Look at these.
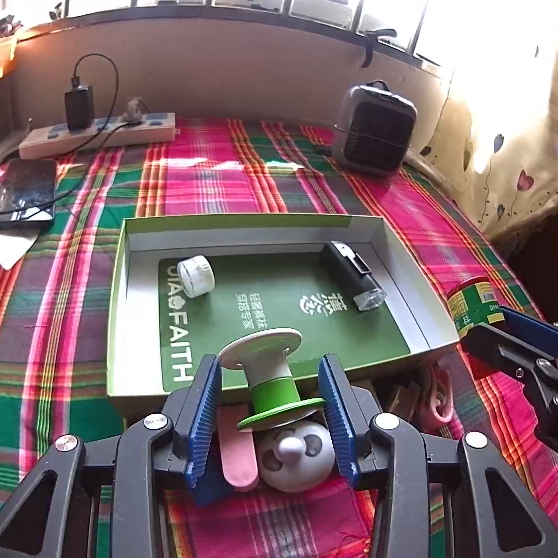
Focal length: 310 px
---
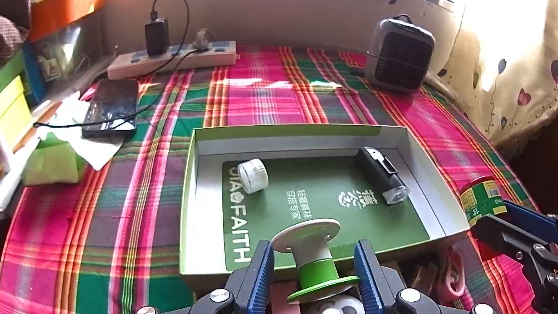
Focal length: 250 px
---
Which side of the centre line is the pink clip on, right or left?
Right.
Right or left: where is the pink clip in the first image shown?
Right.
